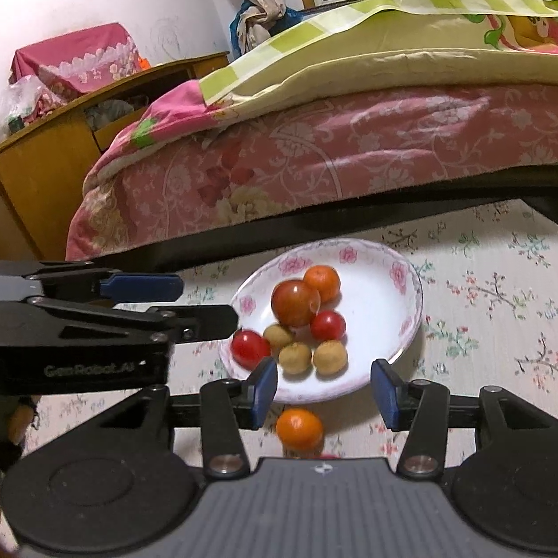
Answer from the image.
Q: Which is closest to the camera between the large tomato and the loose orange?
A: The loose orange.
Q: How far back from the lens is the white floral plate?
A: Around 30 cm.
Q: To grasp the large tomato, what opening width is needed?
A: Around 4 cm.
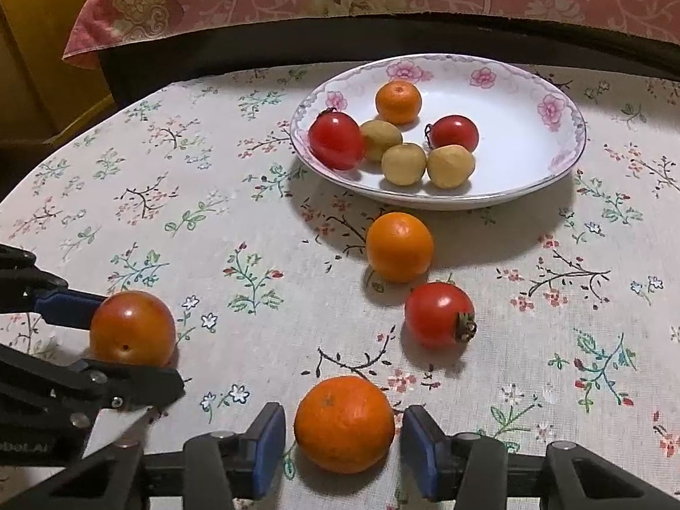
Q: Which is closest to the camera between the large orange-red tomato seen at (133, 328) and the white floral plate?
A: The large orange-red tomato.
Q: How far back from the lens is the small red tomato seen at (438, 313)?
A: Around 17 cm.
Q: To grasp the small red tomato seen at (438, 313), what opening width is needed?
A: Around 3 cm.
